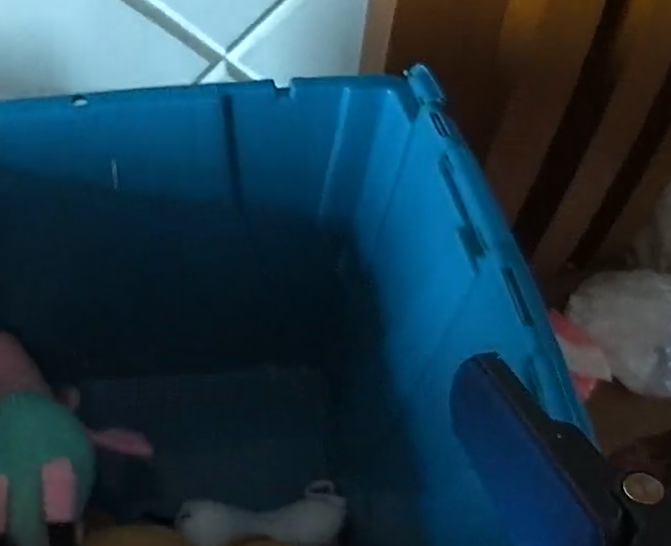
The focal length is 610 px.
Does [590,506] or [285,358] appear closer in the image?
[590,506]

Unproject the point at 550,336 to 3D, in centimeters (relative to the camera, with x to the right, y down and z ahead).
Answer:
(8.4, 2.6, 23.0)

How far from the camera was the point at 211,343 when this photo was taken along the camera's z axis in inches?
18.70

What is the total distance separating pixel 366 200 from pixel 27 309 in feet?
0.818

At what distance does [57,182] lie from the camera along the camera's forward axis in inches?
12.73

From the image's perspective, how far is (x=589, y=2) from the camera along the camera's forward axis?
1.521 ft

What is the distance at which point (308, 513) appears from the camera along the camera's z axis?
0.414 metres

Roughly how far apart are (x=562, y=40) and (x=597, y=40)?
0.082 metres

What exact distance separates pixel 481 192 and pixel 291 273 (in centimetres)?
19.2

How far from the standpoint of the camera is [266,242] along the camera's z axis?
40.0cm

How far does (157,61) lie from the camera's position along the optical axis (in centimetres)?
54.4

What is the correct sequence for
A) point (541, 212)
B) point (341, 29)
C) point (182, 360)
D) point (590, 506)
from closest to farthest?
1. point (590, 506)
2. point (182, 360)
3. point (341, 29)
4. point (541, 212)

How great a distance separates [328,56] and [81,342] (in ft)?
1.225

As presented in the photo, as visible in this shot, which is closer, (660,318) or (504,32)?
(504,32)

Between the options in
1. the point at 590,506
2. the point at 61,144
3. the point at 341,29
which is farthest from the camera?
the point at 341,29

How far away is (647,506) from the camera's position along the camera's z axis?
7.5 cm

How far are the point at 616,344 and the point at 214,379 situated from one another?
0.534m

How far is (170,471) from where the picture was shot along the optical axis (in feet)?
1.498

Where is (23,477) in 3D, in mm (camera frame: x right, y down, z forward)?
(-167, 122, 301)

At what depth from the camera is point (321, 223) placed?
0.399 meters

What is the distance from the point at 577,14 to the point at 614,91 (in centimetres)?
13.6

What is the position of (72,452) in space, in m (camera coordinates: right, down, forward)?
(-0.145, 0.108, 0.320)
